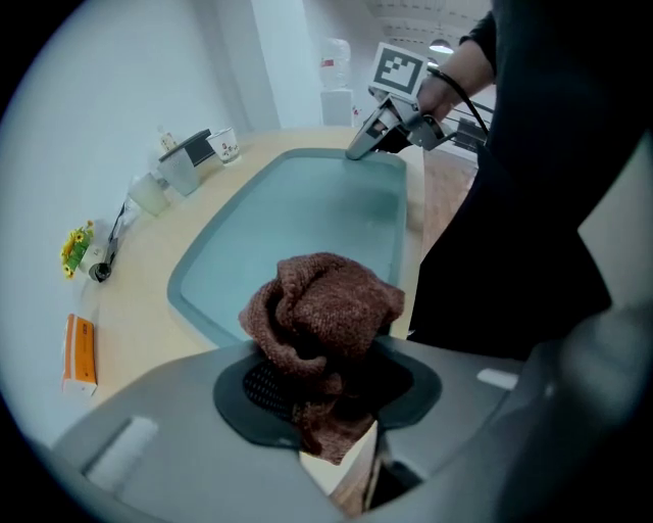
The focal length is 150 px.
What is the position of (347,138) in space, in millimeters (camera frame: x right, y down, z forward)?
(52, -307, 332)

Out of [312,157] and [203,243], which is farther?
[312,157]

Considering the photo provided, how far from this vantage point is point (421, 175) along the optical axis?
224mm

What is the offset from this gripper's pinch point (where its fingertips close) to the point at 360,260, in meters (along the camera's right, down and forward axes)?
(0.025, -0.051, 0.039)

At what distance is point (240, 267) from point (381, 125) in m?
0.28

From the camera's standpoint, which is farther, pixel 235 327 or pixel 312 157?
pixel 312 157

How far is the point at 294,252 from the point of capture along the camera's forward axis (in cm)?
16.0

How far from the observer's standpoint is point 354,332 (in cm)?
7.7

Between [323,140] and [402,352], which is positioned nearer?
[402,352]

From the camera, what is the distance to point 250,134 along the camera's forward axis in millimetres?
503

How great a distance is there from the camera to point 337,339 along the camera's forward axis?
0.243 feet

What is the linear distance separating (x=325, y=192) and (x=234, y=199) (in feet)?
0.47

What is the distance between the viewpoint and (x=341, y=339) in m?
0.07

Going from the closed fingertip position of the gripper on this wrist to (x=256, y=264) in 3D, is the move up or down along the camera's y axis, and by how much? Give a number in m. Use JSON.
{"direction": "up", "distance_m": 0.048}

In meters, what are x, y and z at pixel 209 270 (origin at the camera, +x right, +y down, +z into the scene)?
(-0.142, 0.014, 0.159)

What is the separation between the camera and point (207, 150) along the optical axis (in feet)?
1.36

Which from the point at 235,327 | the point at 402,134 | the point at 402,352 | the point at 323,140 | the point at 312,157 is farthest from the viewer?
the point at 323,140

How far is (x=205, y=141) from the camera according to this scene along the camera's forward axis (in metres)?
0.39

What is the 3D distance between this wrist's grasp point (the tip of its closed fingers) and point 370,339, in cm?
3.3

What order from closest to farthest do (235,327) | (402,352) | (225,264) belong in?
1. (402,352)
2. (235,327)
3. (225,264)

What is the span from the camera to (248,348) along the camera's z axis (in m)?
0.07

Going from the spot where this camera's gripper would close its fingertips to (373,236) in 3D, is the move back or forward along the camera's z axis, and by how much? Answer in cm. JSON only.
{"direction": "forward", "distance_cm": 5.2}

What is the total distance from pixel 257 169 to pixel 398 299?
351 mm

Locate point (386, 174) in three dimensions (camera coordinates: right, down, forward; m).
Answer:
(0.097, -0.139, 0.225)

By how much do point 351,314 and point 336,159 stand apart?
28.6cm

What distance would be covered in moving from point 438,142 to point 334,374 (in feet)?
1.03

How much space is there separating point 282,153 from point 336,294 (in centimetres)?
32.1
